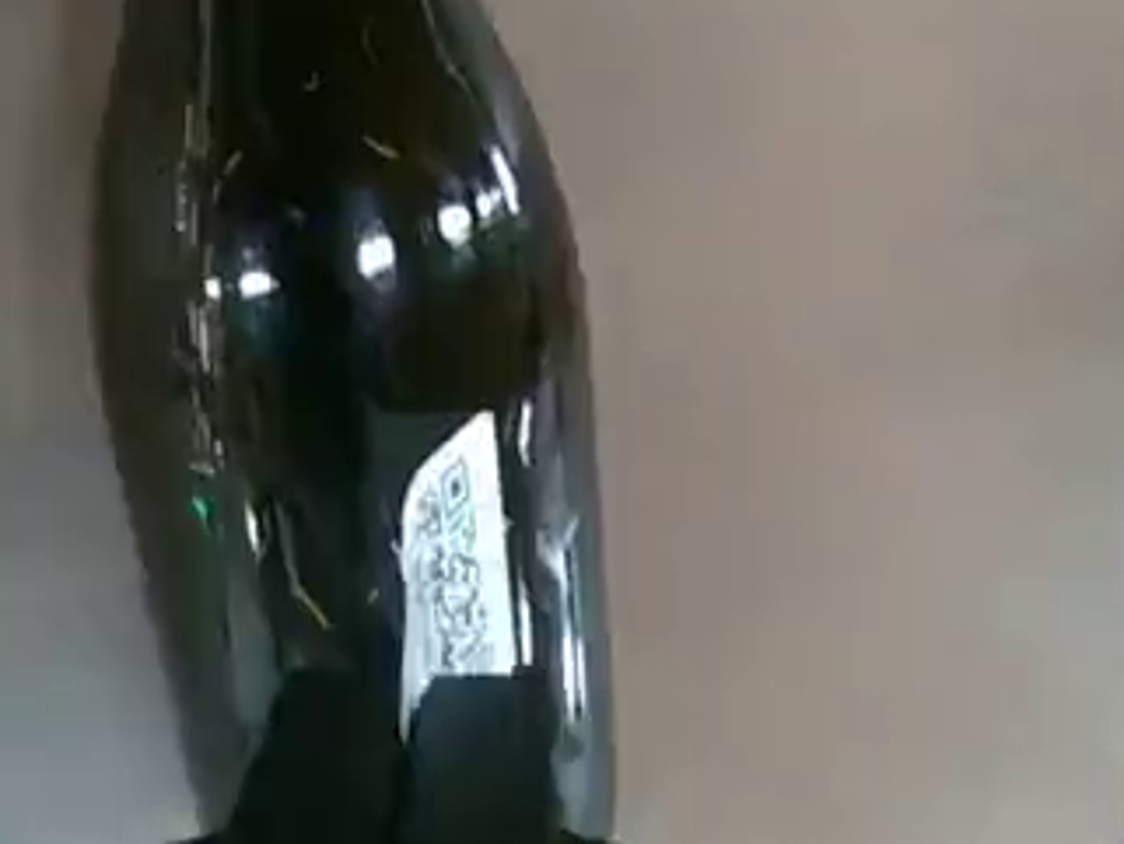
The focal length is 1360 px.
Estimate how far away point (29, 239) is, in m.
0.254
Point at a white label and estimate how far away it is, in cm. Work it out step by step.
Position in the image: (456, 565)
Edges: (404, 571), (509, 569)
Size in the image = √((509 − 404)² + (571 − 569)²) = 105 px
True size ≈ 1.8 cm
Depth = focal length × true size / size in the image = 1360 × 1.8 / 105 = 23.3 cm
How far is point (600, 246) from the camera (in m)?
0.301
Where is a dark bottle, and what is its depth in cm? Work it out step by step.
Position in the image: (337, 292)
Edges: (103, 165), (540, 136)
Size in the image = √((540 − 103)² + (165 − 136)²) = 438 px
True size ≈ 7.1 cm
Depth = focal length × true size / size in the image = 1360 × 7.1 / 438 = 22.0 cm
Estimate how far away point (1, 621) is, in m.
0.283
